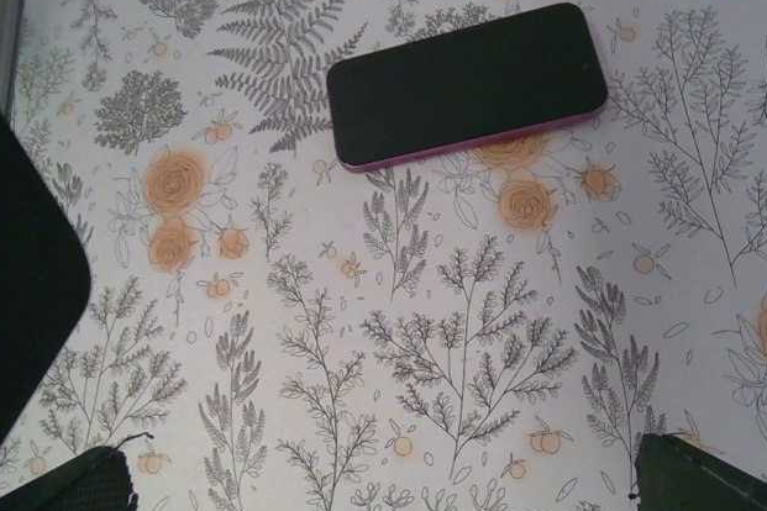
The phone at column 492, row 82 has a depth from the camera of 0.287 m.
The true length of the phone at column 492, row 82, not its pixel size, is 0.147 m.
